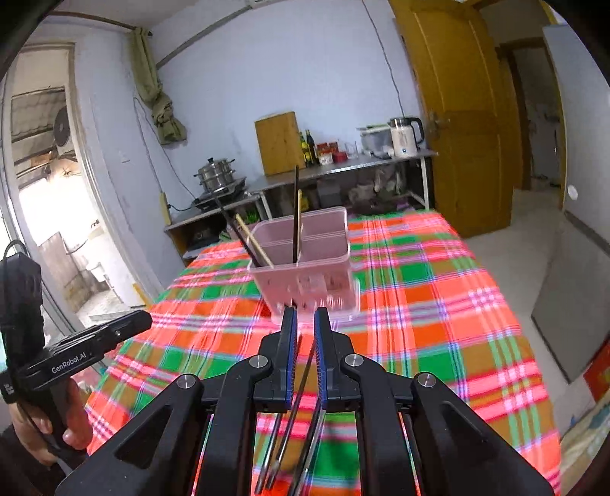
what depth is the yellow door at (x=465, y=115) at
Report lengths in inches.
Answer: About 42.8 inches from the camera.
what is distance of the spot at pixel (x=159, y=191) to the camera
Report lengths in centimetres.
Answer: 139.0 centimetres.
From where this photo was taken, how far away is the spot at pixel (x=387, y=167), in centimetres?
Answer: Depth: 150.3 centimetres.
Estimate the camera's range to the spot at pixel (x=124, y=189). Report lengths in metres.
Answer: It's about 1.096 metres away.
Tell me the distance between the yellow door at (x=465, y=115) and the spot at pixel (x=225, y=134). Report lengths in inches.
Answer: ~70.1 inches
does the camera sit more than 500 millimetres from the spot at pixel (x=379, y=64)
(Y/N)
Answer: Y
